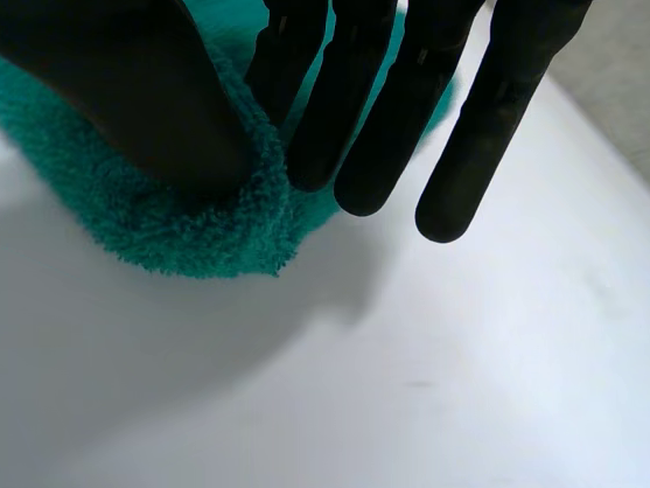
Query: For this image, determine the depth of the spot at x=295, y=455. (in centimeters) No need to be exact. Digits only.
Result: 12
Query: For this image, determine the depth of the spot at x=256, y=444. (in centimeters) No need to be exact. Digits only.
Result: 12
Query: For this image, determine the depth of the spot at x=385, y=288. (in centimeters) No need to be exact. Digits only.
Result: 18
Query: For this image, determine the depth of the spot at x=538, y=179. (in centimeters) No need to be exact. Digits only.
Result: 34
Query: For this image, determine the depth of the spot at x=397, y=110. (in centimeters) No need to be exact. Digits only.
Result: 13
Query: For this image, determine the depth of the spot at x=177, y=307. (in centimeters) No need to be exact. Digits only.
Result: 12
